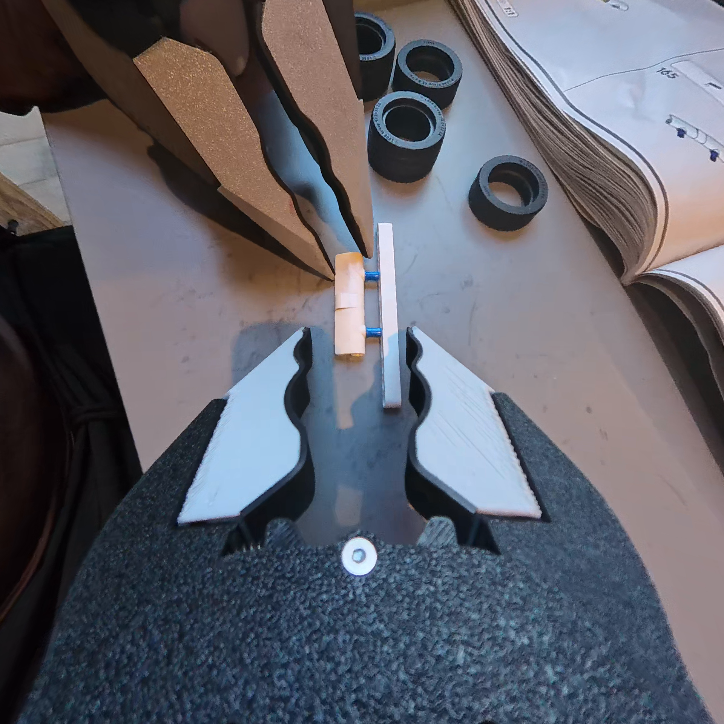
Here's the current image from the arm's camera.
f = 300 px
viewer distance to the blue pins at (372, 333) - 15.7 cm
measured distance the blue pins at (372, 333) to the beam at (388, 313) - 1.3 cm
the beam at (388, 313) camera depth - 15.8 cm
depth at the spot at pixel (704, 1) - 23.2 cm
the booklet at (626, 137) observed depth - 16.5 cm
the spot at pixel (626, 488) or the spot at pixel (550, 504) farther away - the spot at pixel (626, 488)
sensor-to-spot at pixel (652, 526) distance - 14.9 cm
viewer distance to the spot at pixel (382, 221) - 17.8 cm
